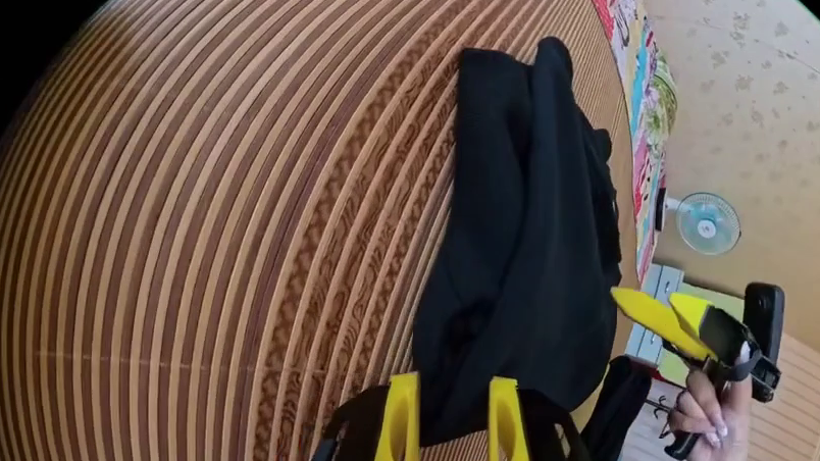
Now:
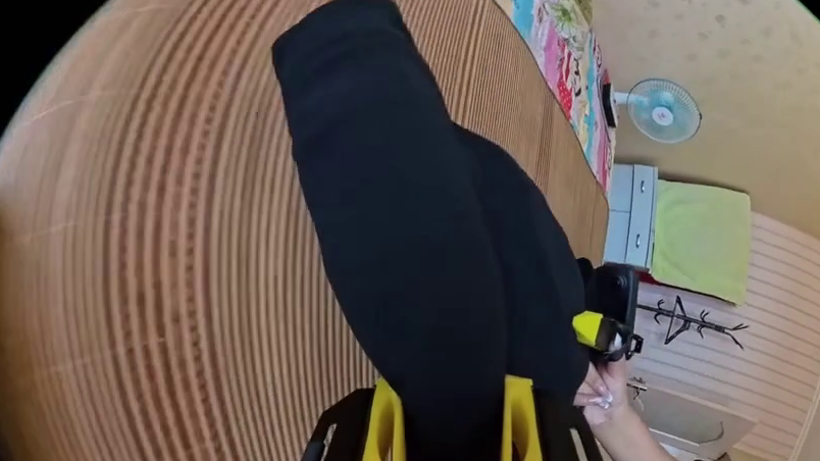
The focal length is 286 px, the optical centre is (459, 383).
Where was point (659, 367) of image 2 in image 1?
[651, 460]
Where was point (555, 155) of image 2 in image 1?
[623, 256]
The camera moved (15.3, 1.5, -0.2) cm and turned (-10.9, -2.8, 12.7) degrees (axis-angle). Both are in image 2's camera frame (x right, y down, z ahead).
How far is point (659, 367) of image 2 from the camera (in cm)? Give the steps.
Same point in image 1: (651, 460)
Lens distortion: too large to triangulate
Depth by eye ≈ 247.4 cm
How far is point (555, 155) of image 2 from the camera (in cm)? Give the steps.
Same point in image 1: (623, 256)
Lens distortion: too large to triangulate
Depth by eye ≈ 61.4 cm
